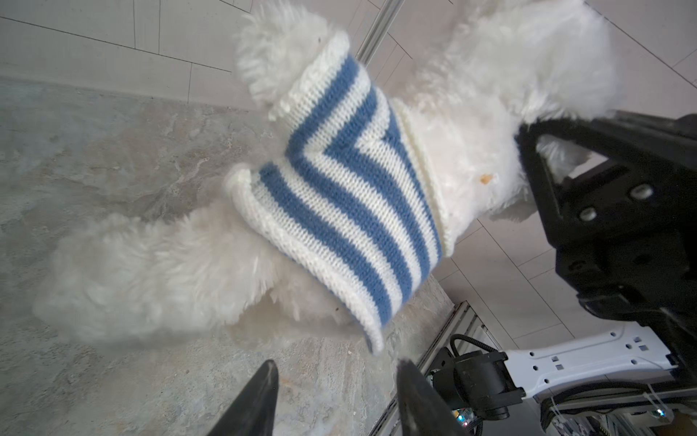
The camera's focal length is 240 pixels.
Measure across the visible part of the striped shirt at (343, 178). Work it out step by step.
Real size ≈ 10.4 cm
Edge pixels: (275, 107), (431, 268)
Apparent size = sqrt((431 - 275)^2 + (268 - 107)^2) = 224 px
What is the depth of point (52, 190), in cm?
32.6
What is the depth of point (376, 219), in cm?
10.6
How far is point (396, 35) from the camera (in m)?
0.692
